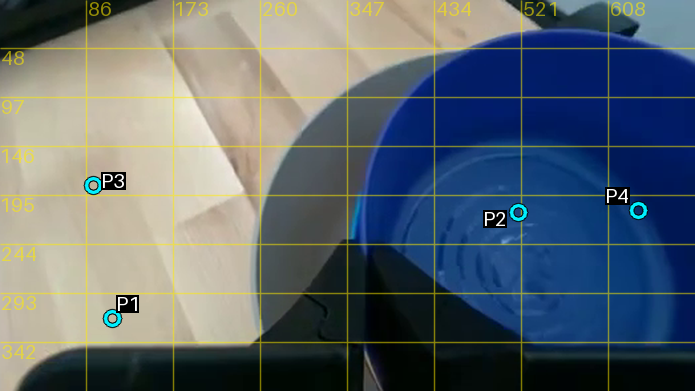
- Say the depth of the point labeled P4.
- approx. 0.139 m
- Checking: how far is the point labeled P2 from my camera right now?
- approx. 0.143 m
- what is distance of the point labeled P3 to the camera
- approx. 0.198 m
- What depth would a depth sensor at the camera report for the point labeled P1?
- approx. 0.167 m
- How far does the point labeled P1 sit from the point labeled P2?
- approx. 0.158 m
